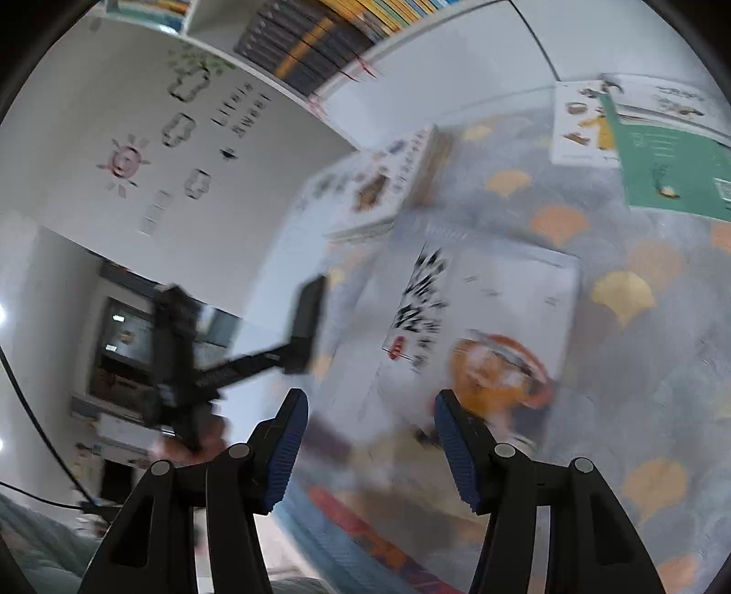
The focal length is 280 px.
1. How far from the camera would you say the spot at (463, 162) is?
0.323m.
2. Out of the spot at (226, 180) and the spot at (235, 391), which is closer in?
The spot at (235, 391).
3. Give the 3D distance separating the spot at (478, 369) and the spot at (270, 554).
0.404m.
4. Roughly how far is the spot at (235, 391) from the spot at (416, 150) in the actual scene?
0.581m.
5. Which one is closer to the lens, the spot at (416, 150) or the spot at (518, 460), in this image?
The spot at (518, 460).
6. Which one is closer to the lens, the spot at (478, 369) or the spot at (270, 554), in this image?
The spot at (478, 369).
